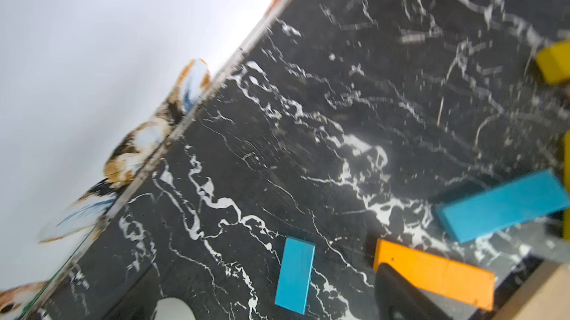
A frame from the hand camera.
| the orange block at (452,279) ahead of fingertips along the tool axis | 6.1 cm |
| the orange block at (452,279) side relative to gripper (left/right) | right |
| the orange block at (452,279) height off gripper centerline, wrist view | down by 9.2 cm |
